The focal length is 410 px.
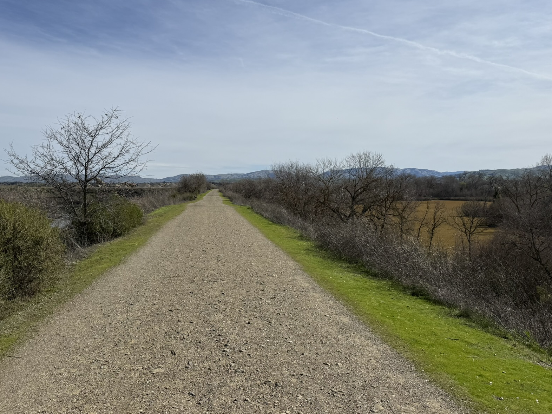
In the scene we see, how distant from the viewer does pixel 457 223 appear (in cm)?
3554

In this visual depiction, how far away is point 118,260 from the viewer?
12.7 metres

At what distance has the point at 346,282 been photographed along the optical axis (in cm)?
1090

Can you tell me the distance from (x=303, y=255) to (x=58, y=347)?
9580mm

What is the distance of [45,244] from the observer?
9269 mm

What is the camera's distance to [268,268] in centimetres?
1171

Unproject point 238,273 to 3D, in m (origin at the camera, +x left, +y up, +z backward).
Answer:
(1.03, -1.80, -10.96)

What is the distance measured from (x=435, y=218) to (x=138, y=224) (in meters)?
22.0

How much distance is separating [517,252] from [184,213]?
22690 mm

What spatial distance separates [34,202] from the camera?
14344mm

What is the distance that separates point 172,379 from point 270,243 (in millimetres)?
11629

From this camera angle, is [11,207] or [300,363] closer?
[300,363]

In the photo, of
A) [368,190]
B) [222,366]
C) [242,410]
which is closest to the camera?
[242,410]

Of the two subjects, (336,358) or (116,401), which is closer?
(116,401)

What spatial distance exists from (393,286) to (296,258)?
350cm

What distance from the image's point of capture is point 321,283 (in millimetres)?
10337

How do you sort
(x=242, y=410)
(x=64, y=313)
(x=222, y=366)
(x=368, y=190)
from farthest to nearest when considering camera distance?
1. (x=368, y=190)
2. (x=64, y=313)
3. (x=222, y=366)
4. (x=242, y=410)

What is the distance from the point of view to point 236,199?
5683 centimetres

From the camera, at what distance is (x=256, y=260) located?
12937 mm

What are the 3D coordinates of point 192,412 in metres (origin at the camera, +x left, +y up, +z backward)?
(0.88, -2.15, -4.27)

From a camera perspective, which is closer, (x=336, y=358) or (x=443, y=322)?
(x=336, y=358)

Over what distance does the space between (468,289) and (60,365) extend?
9.50 m

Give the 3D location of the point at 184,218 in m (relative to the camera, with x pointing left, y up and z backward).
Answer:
(6.19, -0.79, -27.00)
